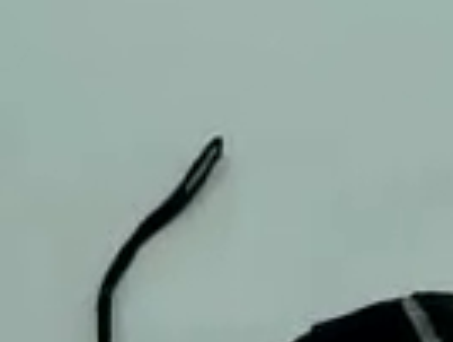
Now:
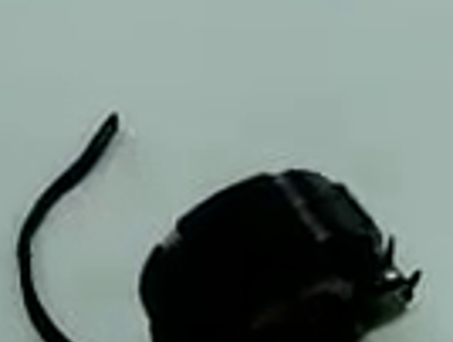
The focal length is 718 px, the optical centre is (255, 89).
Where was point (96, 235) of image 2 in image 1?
[184, 283]
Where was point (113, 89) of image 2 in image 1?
[216, 94]
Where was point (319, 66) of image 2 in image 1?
[451, 80]
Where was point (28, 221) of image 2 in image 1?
[111, 271]
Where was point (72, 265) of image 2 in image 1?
[155, 325]
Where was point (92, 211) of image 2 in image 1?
[182, 254]
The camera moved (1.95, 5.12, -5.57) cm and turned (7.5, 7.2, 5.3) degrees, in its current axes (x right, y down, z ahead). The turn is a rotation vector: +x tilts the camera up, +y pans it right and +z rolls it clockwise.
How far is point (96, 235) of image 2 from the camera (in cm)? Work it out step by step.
In image 1: (184, 283)
Lens distortion: too large to triangulate
Depth by eye ≈ 31.7 cm
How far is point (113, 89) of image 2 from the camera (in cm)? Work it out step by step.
In image 1: (216, 94)
Lens distortion: small
Corrected for the turn = (216, 94) rotated by (-7.5, -7.2, -5.3) degrees = (129, 197)
Shift in y = 197 - 89 = 108 px
Pixels from centre = 197 - 89 = 108 px
Depth = (focal length · move down - pixels from centre · move ahead) / shift = (718 · 5.12 - 108 · (-5.57)) / 108 = (3676.16 - (-601.56)) / 108 = 4277.72 / 108 = 39.6 cm
